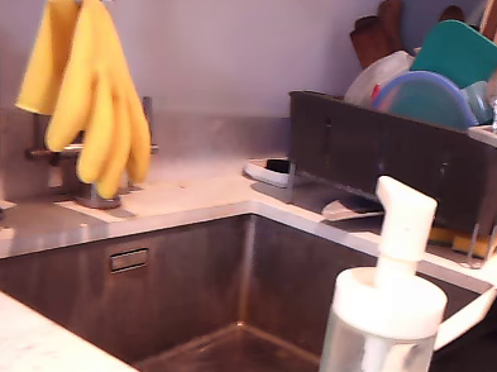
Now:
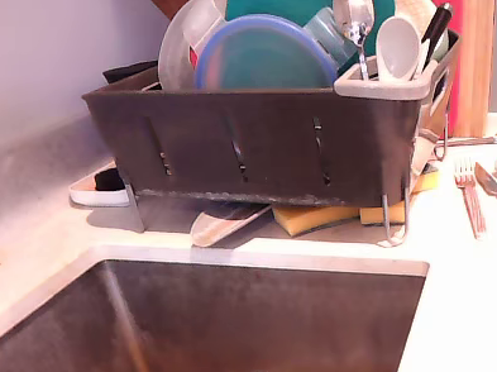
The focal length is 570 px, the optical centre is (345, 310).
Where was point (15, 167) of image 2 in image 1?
[219, 131]
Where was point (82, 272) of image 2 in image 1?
[236, 214]
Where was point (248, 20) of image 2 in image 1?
[424, 74]
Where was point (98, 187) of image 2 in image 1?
[267, 167]
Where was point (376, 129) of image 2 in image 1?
[487, 172]
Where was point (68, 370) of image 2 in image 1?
[198, 276]
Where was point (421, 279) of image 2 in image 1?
[483, 296]
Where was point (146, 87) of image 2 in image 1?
[335, 100]
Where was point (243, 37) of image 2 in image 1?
[416, 85]
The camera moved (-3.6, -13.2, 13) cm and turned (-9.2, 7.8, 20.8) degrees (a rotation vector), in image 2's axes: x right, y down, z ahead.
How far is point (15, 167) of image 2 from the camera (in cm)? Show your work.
Same point in image 1: (219, 131)
Lens distortion: small
With the camera's turn undone = (219, 131) rotated by (9.2, -7.8, -20.8) degrees = (45, 94)
Shift in y = 94 - 167 = -73 px
Pixels from centre = 94 - 310 = -216 px
Depth = (focal length * move down - pixels from centre * move ahead) / shift = (570 * (-13.2) - (-216) * 13) / (-73) = (-7524 - (-2808)) / (-73) = -4716 / (-73) = 64.6 cm
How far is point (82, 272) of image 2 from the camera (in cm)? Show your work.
Same point in image 1: (236, 214)
Lens distortion: small
With the camera's turn undone = (236, 214) rotated by (9.2, -7.8, -20.8) degrees = (102, 176)
Shift in y = 176 - 272 = -96 px
Pixels from centre = 176 - 310 = -134 px
Depth = (focal length * move down - pixels from centre * move ahead) / shift = (570 * (-13.2) - (-134) * 13) / (-96) = (-7524 - (-1742)) / (-96) = -5782 / (-96) = 60.2 cm
